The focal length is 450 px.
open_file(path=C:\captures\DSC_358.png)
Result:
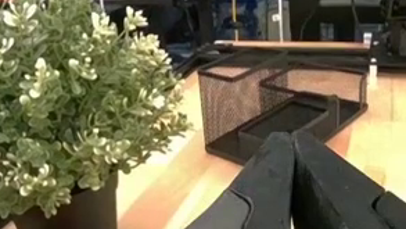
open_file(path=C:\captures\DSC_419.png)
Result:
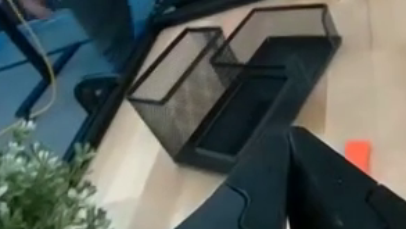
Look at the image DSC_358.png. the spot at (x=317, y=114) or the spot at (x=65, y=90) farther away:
The spot at (x=317, y=114)
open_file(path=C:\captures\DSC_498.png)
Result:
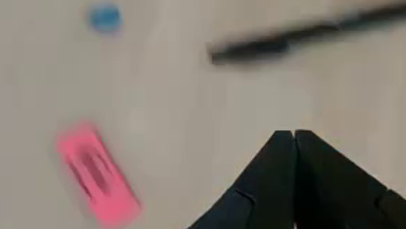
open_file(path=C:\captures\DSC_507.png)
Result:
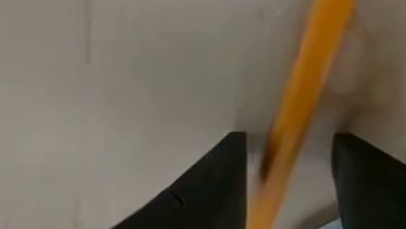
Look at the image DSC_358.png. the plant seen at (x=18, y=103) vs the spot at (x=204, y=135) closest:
The plant seen at (x=18, y=103)
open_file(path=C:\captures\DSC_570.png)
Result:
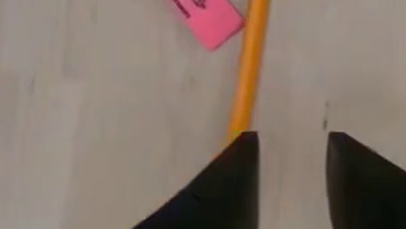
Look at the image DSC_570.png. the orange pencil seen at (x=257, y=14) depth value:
7.0 inches
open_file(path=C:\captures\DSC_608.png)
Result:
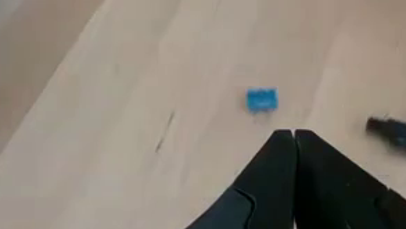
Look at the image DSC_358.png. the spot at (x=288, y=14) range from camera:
42.4 inches
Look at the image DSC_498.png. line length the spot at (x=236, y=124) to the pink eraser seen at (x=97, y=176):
2.8 inches
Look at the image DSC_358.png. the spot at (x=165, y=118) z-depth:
12.5 inches
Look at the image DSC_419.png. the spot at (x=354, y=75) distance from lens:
17.6 inches
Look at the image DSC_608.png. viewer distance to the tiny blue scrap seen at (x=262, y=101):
9.2 inches
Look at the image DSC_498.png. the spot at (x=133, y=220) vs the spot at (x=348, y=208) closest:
The spot at (x=348, y=208)
